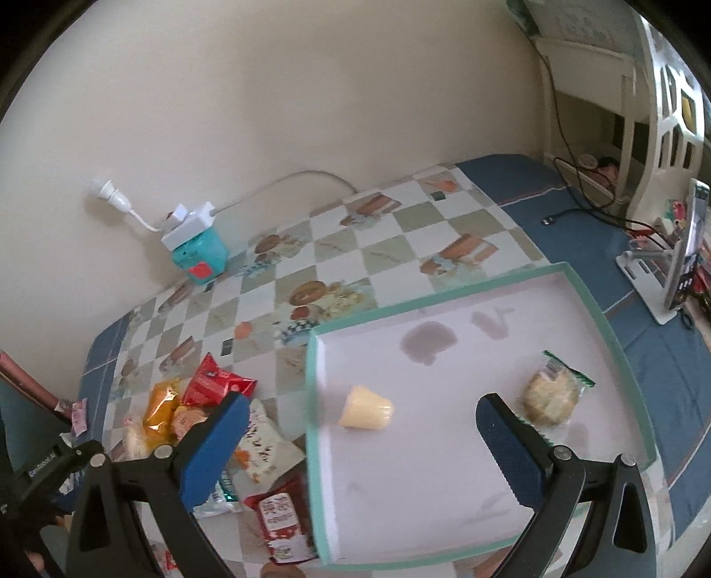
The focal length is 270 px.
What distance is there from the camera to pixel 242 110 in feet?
1.029

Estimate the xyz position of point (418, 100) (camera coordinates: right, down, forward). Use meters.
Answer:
(0.099, -0.367, 0.358)

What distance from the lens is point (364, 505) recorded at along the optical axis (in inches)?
7.40

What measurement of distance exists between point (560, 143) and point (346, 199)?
480 millimetres

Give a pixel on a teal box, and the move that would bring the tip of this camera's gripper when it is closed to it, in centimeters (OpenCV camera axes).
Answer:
[199, 256], offset (-27.9, -13.6, 27.8)

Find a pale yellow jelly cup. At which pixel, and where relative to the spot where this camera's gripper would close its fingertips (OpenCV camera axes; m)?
(364,407), offset (0.002, 0.038, 0.080)

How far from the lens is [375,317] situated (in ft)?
0.901

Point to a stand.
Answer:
(649, 284)

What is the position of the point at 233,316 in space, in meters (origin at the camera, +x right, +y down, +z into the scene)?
(-0.188, 0.005, 0.374)

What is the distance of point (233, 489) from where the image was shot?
22.0cm

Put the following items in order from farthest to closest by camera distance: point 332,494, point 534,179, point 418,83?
point 534,179
point 418,83
point 332,494

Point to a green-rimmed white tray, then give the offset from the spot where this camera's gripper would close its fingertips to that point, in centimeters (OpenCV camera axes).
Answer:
(461,298), offset (10.1, -5.2, 13.4)

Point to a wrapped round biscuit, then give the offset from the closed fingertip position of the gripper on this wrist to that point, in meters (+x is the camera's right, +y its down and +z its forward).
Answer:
(553, 393), offset (0.154, 0.028, 0.045)

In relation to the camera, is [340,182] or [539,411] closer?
[539,411]

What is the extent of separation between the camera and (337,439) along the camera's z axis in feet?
0.753

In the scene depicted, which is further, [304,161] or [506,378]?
[304,161]

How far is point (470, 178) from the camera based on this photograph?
41.2 cm

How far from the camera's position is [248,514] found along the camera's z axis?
0.203 meters

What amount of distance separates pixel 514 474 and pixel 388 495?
15.9 centimetres

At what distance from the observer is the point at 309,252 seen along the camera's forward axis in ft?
1.334

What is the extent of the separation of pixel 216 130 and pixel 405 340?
0.429m
